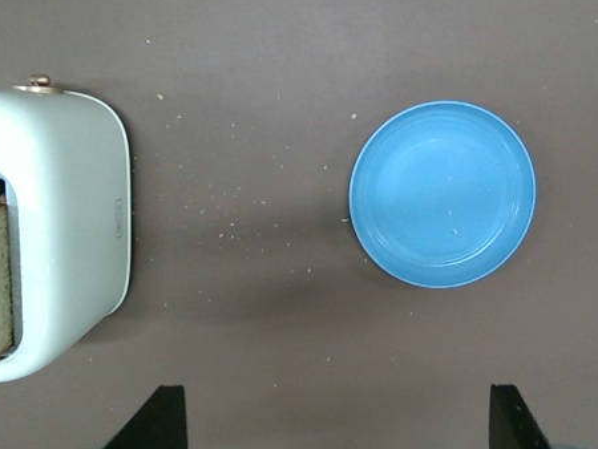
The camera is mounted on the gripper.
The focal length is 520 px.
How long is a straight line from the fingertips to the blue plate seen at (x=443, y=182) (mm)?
408

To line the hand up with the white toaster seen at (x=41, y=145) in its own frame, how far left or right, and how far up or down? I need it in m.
0.230 left, 0.084 up

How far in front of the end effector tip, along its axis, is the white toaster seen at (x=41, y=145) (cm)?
21.3

